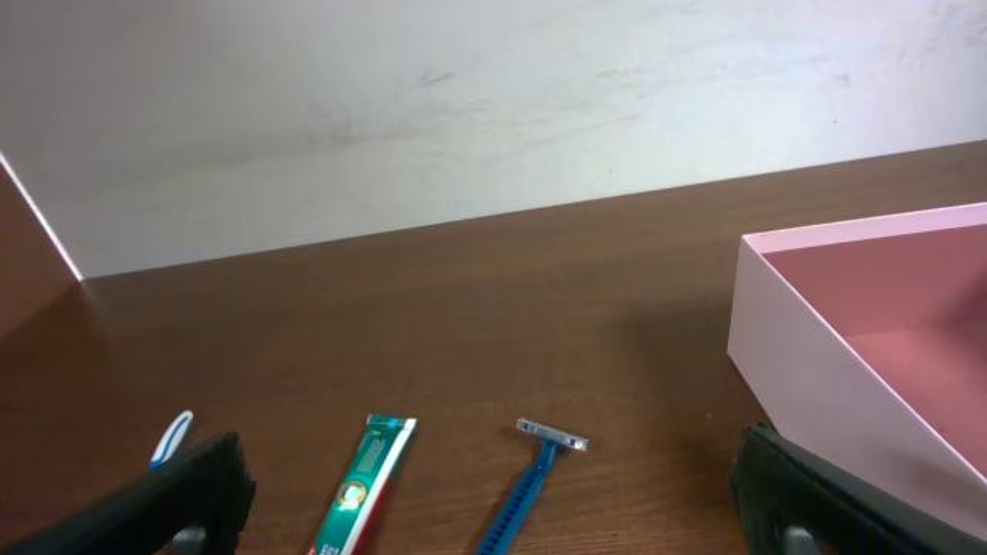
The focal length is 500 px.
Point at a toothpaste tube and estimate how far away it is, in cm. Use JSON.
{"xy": [389, 432], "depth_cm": 32.4}
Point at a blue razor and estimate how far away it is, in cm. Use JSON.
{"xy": [557, 440], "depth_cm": 29.4}
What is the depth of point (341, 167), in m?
0.591
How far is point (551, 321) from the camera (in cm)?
41.8
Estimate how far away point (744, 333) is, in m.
0.320
